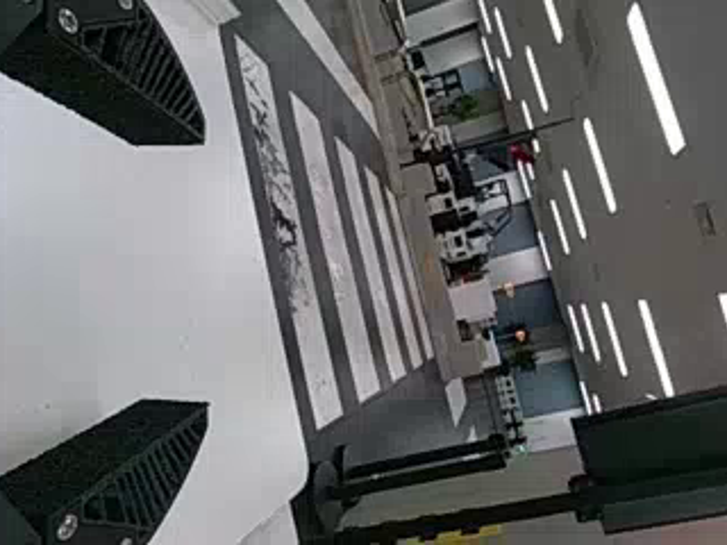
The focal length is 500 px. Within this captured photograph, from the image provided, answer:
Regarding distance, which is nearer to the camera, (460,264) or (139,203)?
(139,203)

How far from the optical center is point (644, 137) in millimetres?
4499

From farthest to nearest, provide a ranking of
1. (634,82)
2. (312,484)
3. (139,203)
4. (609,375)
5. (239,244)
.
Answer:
1. (609,375)
2. (634,82)
3. (312,484)
4. (239,244)
5. (139,203)

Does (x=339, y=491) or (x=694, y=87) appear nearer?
(x=339, y=491)

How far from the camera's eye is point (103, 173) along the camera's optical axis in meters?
0.463

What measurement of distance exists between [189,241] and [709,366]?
16.713 ft

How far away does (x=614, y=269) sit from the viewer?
693.7 centimetres

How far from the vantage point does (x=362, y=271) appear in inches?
162.33

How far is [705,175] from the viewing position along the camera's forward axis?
350.0cm

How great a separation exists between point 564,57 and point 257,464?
292.91 inches

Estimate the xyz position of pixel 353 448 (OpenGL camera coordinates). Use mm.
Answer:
(-58, -1045, -2933)

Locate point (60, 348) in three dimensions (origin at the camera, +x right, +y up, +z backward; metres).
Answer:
(-0.222, -0.056, -0.371)

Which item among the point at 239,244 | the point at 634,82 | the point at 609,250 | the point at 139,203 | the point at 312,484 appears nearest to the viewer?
the point at 139,203

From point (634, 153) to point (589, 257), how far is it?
376.6 centimetres

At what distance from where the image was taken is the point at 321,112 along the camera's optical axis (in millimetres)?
4229

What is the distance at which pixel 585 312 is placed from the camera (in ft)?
33.158

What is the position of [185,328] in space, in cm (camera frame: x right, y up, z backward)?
(-18.2, -5.7, -51.4)

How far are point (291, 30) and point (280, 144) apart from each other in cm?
149.6

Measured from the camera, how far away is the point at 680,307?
4.670 m

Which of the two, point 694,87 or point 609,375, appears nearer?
point 694,87

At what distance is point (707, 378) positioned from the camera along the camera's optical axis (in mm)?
4413

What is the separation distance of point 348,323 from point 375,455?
35.37 inches

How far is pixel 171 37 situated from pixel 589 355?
39.002ft
